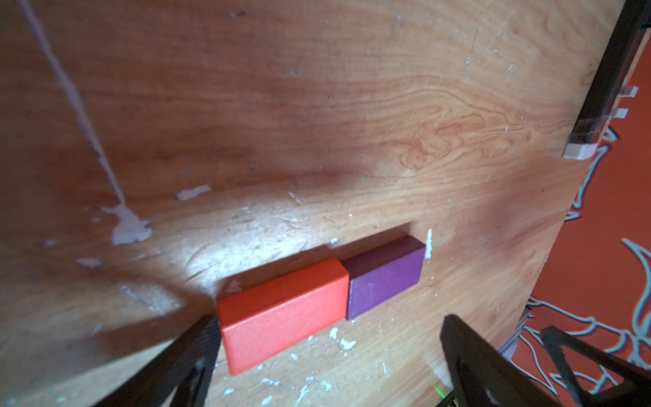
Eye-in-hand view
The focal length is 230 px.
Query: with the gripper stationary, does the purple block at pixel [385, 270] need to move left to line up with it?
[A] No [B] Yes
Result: [B] Yes
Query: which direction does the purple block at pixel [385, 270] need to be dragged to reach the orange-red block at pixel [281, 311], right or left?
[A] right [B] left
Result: [B] left
